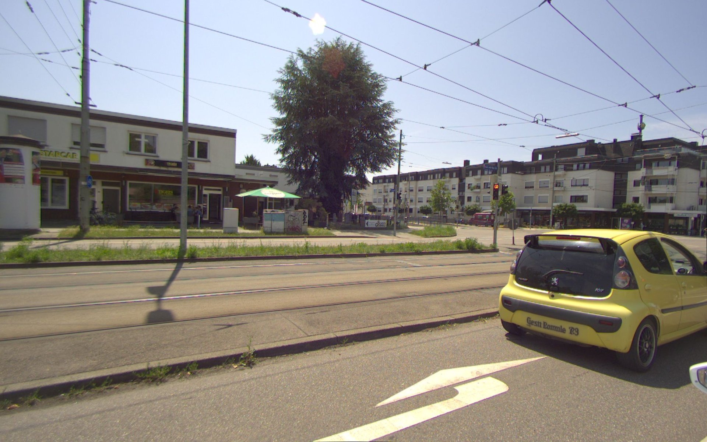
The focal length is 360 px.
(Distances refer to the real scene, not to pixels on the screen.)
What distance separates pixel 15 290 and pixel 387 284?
6442 millimetres

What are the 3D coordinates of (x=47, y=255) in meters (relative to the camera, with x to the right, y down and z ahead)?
(-7.20, 0.72, 8.45)

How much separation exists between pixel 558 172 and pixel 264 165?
52.7 metres

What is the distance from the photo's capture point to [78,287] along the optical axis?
246 inches

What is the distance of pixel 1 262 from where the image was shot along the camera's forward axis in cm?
784

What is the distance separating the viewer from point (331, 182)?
38208mm

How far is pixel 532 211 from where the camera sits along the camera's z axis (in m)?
70.9

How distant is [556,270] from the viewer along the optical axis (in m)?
4.38

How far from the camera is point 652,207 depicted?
58217 millimetres

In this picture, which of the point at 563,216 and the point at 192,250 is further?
the point at 563,216

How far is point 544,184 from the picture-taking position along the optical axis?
69.0m

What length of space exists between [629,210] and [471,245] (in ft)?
187

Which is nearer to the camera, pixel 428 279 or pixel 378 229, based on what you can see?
pixel 428 279

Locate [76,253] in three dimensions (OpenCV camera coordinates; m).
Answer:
(-6.91, 0.72, 8.97)

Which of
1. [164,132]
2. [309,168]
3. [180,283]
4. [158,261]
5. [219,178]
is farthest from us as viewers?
[309,168]

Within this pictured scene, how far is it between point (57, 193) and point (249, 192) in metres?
12.3

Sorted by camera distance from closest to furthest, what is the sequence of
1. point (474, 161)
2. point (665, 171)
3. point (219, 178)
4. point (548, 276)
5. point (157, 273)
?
point (548, 276), point (157, 273), point (219, 178), point (665, 171), point (474, 161)

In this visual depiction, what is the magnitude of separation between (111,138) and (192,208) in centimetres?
682

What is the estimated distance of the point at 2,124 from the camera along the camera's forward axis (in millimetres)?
20472

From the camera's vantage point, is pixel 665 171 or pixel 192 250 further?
pixel 665 171

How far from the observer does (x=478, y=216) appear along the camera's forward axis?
67747 millimetres

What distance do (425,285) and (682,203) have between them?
70916 mm

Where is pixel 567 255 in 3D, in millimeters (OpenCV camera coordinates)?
(2870, 416, 4928)
